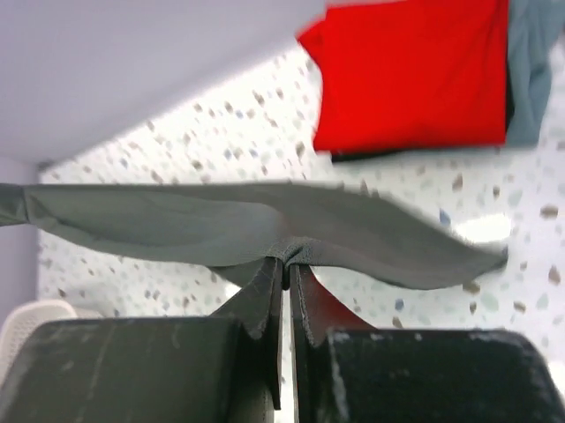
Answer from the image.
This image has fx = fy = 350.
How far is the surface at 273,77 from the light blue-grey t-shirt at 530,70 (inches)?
16 inches
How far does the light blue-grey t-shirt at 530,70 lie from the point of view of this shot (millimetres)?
452 millimetres
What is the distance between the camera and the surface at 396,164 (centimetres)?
53 centimetres
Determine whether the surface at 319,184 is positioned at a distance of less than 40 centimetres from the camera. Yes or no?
no
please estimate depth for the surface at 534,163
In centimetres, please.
46 centimetres
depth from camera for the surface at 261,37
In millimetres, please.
644 millimetres
